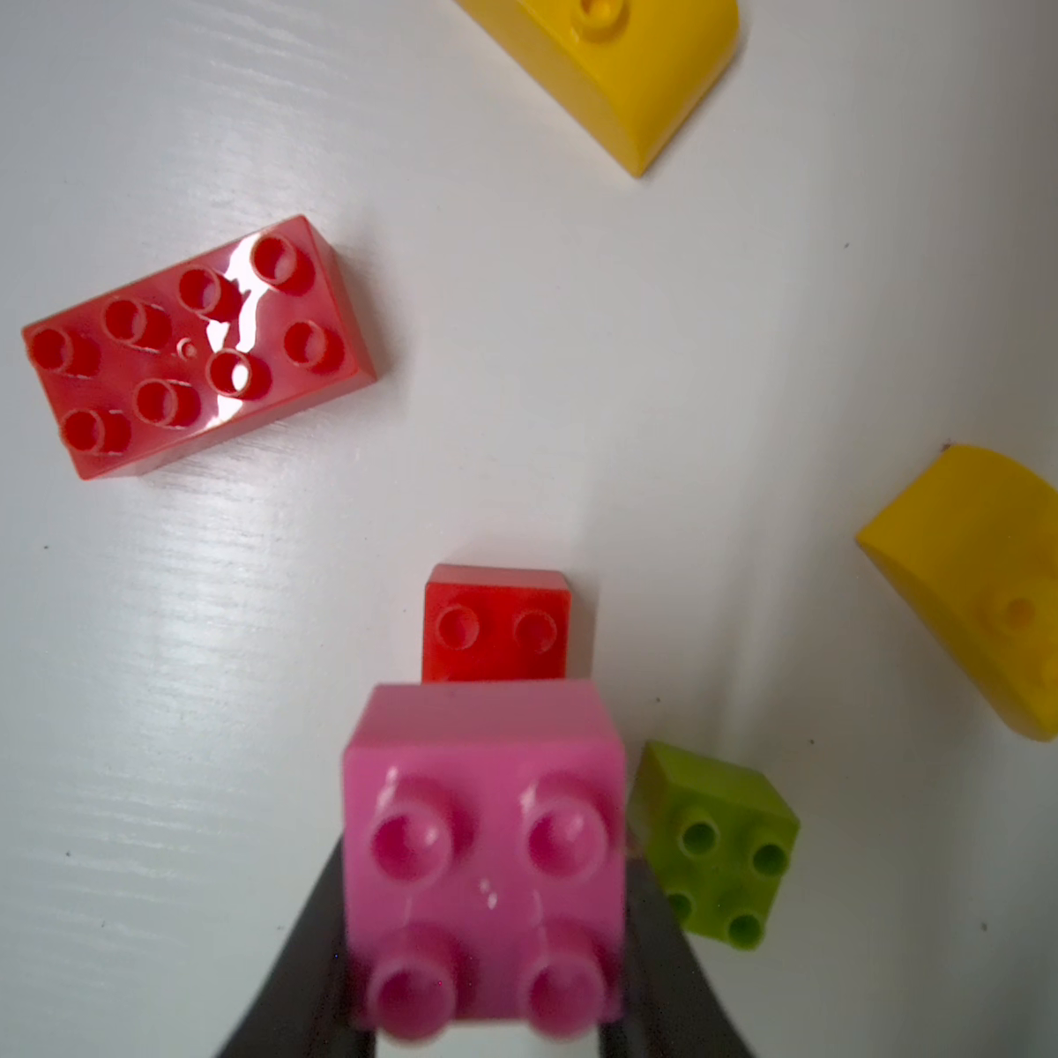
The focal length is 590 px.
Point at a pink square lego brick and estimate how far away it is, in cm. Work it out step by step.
Location: (480, 769)
Edges: (344, 861), (623, 858)
Size in the image = sqrt((623 - 344)**2 + (861 - 858)**2) = 279 px
Actual size ~ 3.1 cm
Distance = focal length * actual size / size in the image = 590 * 3.1 / 279 = 6.6 cm
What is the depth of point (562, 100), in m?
0.13
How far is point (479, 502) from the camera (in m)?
0.14
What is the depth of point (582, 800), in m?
0.06
